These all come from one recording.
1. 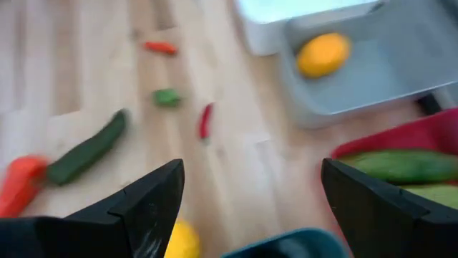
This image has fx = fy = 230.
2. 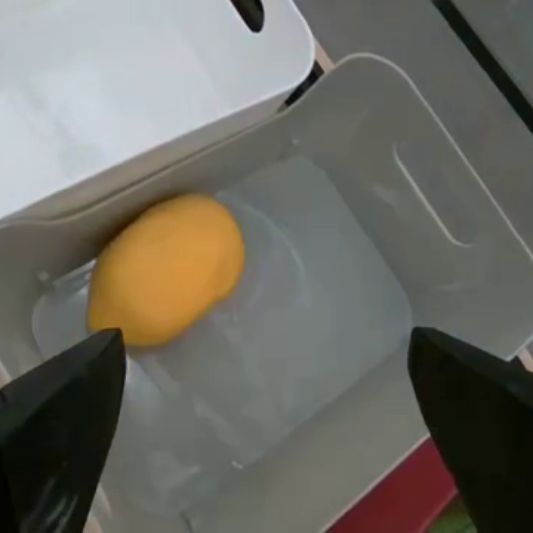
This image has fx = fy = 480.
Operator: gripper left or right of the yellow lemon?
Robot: right
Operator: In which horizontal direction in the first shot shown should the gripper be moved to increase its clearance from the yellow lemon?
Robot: left
